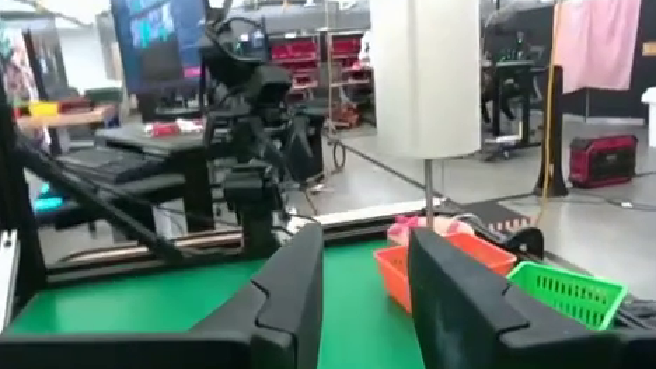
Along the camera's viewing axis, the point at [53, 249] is 0.87 m out.
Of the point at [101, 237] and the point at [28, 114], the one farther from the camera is the point at [28, 114].
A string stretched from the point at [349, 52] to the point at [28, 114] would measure 3.44 m.
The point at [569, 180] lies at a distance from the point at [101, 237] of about 3.60 m.
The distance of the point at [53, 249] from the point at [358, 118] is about 4.58 m.
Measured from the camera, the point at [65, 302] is 0.71 m away.
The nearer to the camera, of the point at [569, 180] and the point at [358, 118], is the point at [569, 180].
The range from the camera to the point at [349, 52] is 5.05 m.
